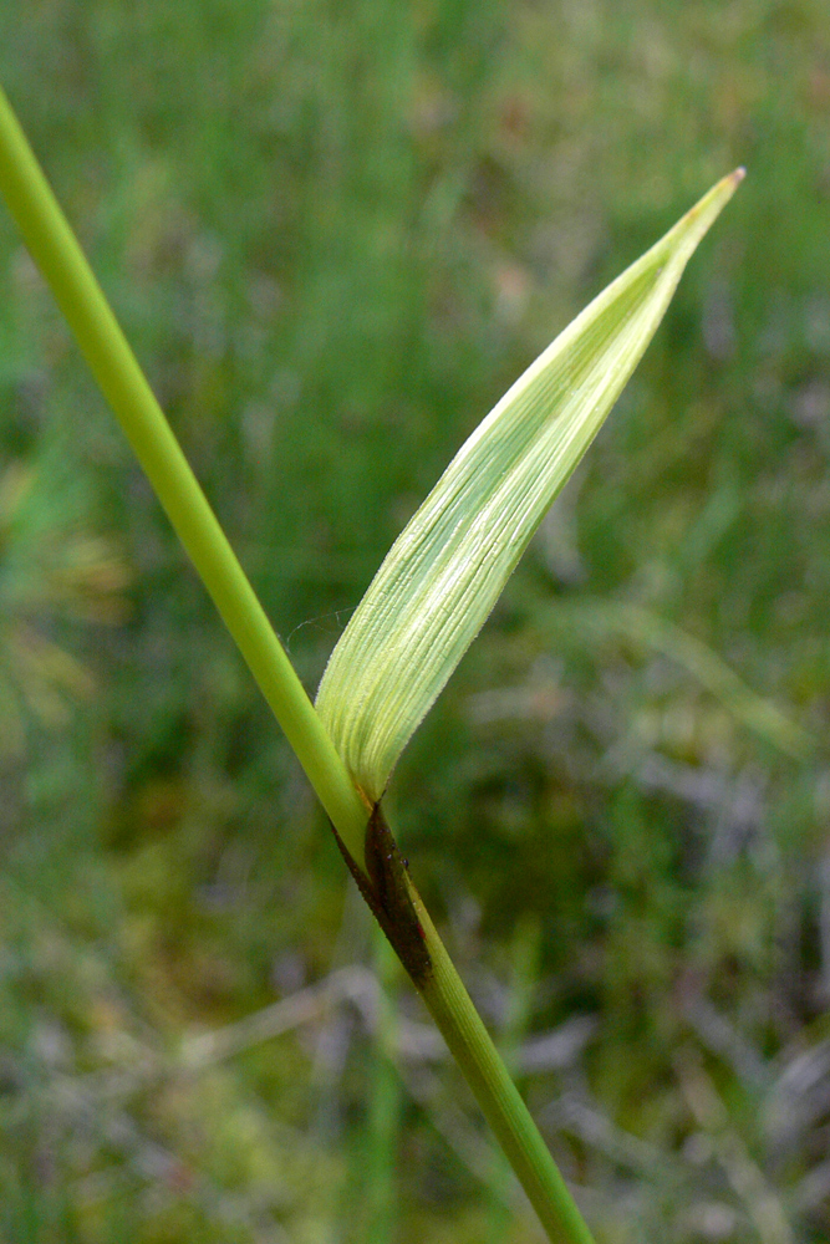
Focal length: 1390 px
**Question:** What's the range from the camera to the brown leaf sheath? [millimetres] Format: JSON
**Answer:** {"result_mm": 60}

**Question:** How long is the folded leaf at pixel (x=492, y=513) physically? [millimetres] Format: JSON
**Answer:** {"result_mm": 32}

**Question:** Depth reading at the folded leaf at pixel (x=492, y=513)? [millimetres] Format: JSON
**Answer:** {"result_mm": 62}

**Question:** how far between the brown leaf sheath at pixel (x=390, y=895) and the folded leaf at pixel (x=492, y=513)
[millimetres] Format: JSON
**Answer:** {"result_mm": 17}

